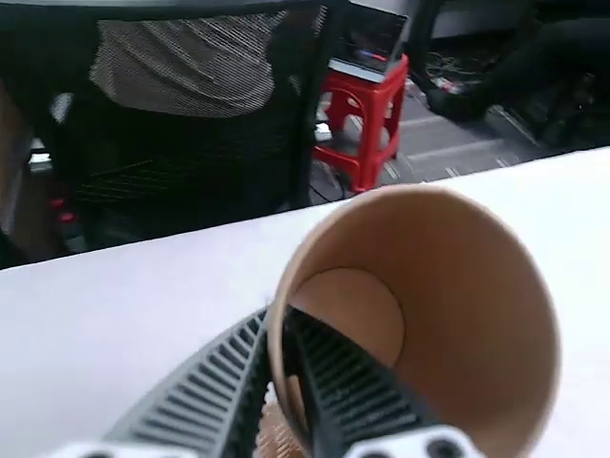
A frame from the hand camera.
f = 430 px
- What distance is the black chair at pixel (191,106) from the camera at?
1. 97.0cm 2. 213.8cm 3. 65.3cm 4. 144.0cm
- 3
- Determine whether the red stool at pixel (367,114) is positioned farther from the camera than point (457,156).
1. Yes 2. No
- 2
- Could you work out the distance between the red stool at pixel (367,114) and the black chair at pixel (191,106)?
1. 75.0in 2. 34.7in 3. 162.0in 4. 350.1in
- 2
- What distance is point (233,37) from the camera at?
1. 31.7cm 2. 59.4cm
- 2
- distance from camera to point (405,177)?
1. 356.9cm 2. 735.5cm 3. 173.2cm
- 3
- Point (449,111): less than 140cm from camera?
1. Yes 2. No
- 2
